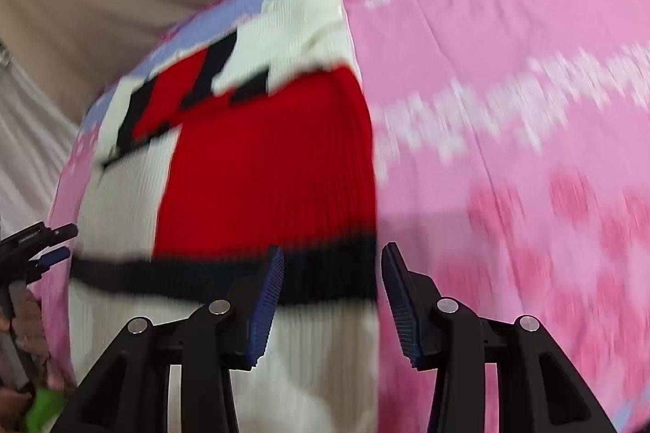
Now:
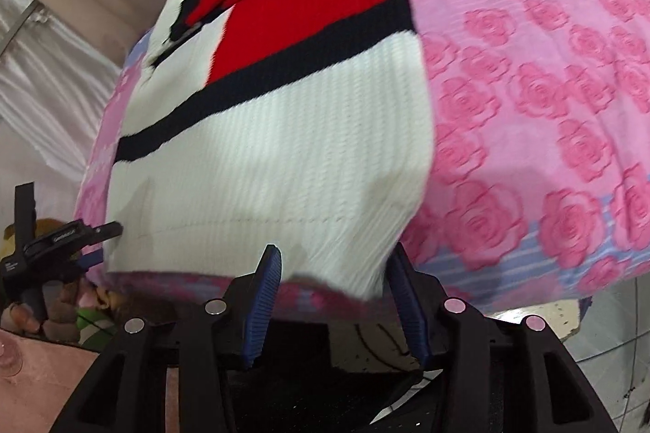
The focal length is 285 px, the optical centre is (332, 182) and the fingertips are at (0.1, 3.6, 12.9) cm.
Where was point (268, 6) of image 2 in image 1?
[214, 160]
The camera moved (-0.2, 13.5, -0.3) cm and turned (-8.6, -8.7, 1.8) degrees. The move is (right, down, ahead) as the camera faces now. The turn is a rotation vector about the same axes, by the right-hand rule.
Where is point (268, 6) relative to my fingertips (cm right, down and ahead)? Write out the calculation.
Match in image 1: (214, 160)
Lens distortion: too large to triangulate
Estimated depth ≈ 25.7 cm
Right of the camera ≈ -6.9 cm
Down from the camera ≈ -18.9 cm
From the fingertips = (right, down, depth) − fingertips = (-6.9, -18.9, 25.7) − (0.1, 3.6, 12.9) = (-7.0, -22.5, 12.8) cm
Between the fingers? no
